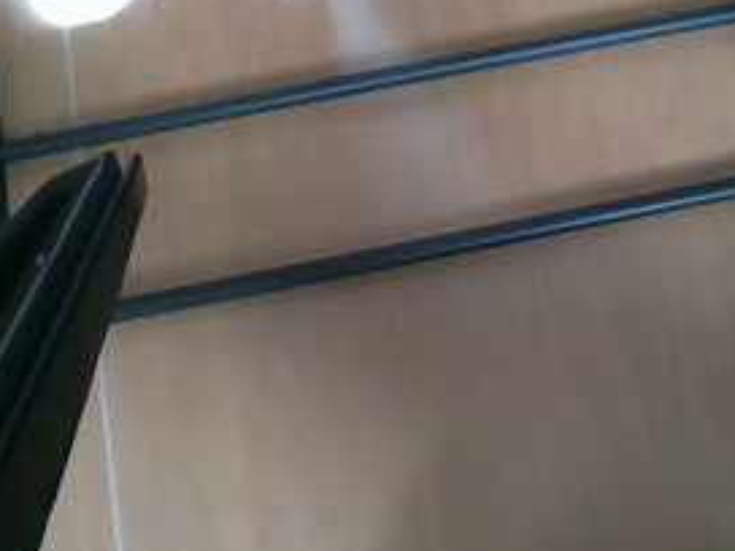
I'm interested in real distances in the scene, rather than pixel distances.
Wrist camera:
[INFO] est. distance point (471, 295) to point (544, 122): 175 mm
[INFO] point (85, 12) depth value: 846 mm
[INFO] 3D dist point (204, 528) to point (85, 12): 492 mm
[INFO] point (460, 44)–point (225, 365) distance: 365 mm
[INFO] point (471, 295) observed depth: 763 mm
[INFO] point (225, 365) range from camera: 759 mm
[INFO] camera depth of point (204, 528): 728 mm
